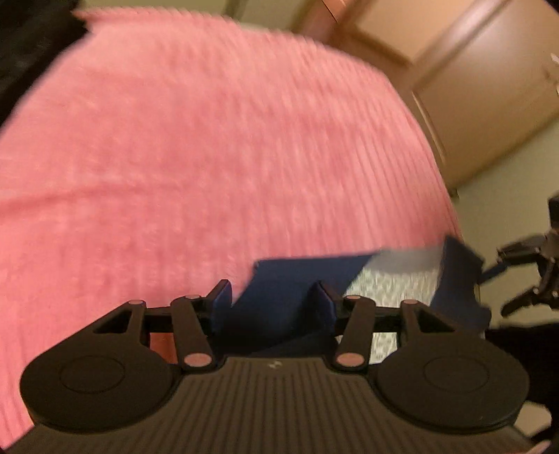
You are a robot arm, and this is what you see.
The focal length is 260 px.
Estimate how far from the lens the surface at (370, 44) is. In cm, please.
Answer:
approx. 179 cm
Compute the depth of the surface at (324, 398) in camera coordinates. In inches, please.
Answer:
approx. 2 in
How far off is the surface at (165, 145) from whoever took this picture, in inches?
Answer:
approx. 7 in
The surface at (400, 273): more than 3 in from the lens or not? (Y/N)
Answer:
Y
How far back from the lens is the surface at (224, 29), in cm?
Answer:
approx. 28 cm
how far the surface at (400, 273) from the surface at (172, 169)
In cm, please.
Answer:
approx. 21 cm
